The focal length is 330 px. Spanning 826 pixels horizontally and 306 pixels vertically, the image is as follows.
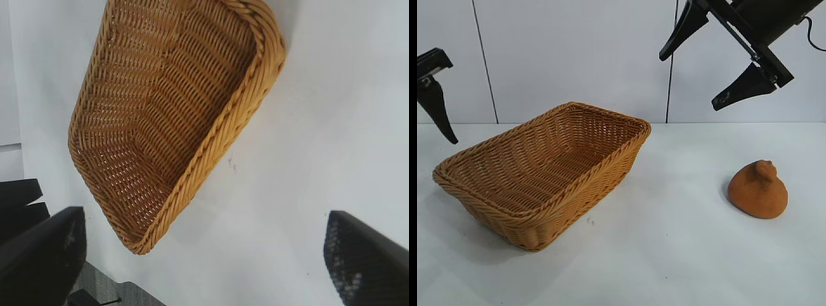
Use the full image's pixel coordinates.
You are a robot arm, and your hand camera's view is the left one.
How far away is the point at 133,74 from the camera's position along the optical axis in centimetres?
38.2

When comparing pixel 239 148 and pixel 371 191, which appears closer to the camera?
pixel 371 191

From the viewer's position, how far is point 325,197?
29.1cm

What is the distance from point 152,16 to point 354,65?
0.689 ft

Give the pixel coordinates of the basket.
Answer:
(256, 76)

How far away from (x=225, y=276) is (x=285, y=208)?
0.426 ft

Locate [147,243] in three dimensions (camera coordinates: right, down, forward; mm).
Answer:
(-63, 96, 325)

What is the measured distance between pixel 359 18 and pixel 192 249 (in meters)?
0.32

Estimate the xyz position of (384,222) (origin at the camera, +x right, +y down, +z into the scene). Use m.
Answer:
(0.140, 0.061, 0.264)

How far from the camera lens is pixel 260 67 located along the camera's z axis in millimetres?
233

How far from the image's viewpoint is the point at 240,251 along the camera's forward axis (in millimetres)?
366

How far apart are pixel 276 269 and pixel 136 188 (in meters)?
0.19

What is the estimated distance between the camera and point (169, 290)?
470 mm

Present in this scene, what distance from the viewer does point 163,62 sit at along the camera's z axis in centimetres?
38.8

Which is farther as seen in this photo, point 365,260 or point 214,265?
point 214,265

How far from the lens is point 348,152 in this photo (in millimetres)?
273

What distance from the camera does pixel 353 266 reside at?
101 mm
